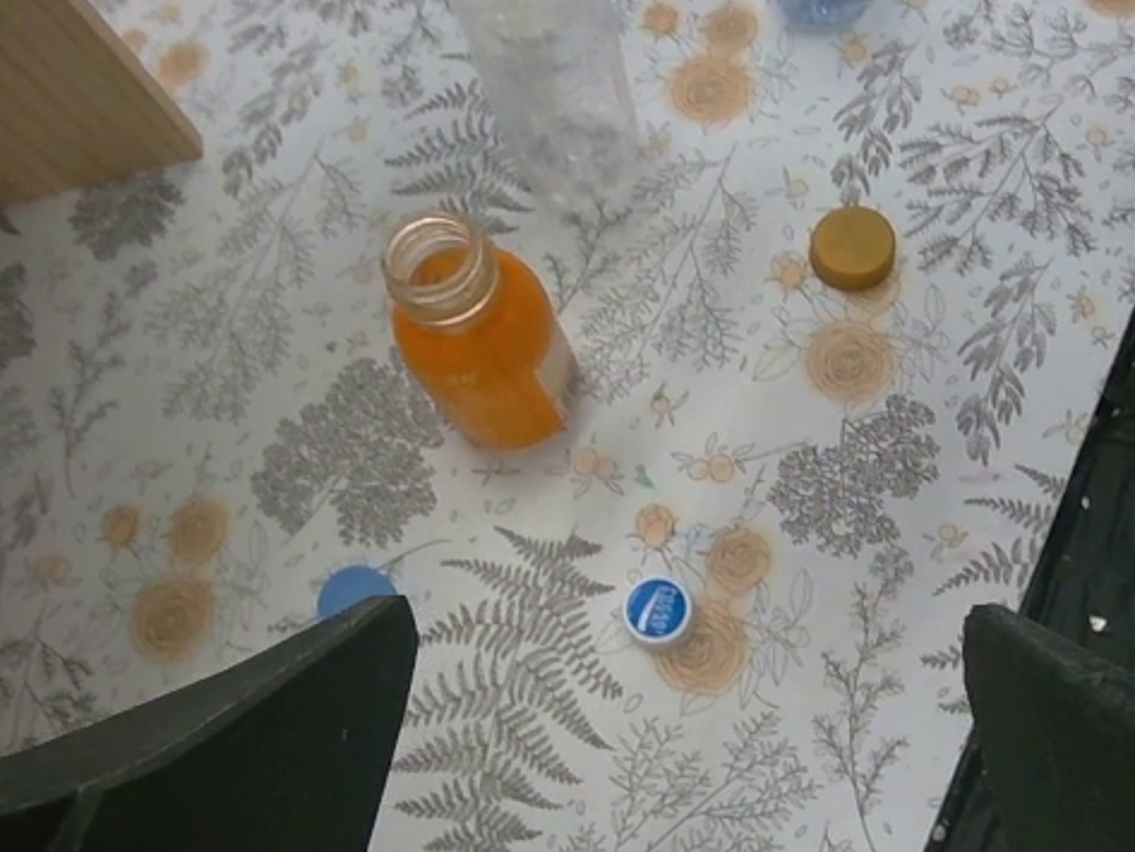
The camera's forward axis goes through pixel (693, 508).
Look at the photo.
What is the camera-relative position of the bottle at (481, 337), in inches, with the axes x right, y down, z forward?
(-3.1, -2.5, 13.9)
